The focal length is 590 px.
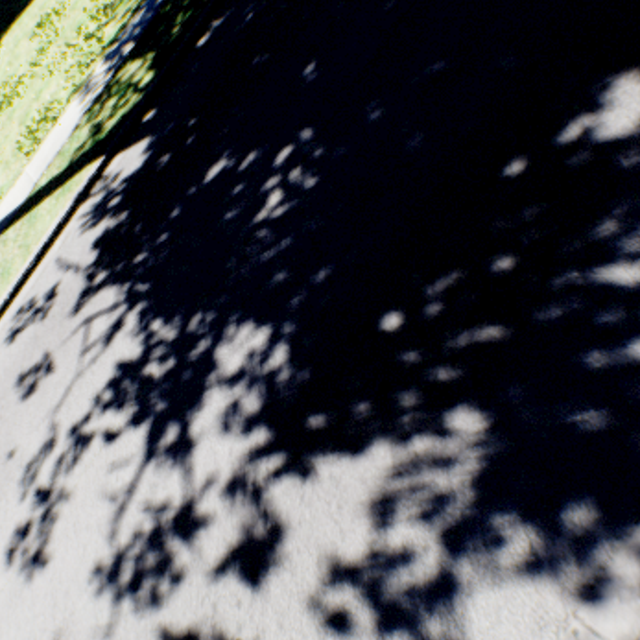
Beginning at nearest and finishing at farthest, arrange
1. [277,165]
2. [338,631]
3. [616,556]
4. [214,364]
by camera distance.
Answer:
[616,556] < [338,631] < [214,364] < [277,165]

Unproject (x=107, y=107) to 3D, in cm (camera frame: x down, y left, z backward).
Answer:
(-375, 375, -976)

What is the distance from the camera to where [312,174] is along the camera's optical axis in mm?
5703

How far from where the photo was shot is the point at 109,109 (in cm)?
967

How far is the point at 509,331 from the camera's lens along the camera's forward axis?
12.7 feet

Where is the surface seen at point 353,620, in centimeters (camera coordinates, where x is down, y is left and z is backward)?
(177, -17, -373)

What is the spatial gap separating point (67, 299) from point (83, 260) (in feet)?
1.98

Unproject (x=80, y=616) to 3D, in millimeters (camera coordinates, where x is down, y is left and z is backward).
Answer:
(2511, 2075, -5114)

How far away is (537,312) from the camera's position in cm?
381

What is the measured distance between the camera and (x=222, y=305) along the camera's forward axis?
5.71m

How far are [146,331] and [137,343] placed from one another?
173mm

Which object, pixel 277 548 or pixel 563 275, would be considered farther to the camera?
pixel 277 548

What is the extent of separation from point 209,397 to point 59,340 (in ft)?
10.7

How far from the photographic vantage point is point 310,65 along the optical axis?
6550 mm

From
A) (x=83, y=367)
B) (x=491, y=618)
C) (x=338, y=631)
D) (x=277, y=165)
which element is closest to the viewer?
(x=491, y=618)

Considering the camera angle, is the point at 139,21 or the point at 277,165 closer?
the point at 277,165

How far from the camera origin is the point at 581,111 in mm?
4198

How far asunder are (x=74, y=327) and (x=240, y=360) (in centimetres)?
325

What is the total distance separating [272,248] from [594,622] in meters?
3.75

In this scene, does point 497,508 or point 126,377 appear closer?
point 497,508

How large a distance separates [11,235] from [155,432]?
6.51 meters

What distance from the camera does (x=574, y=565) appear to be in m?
3.19

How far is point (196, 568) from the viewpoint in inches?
180
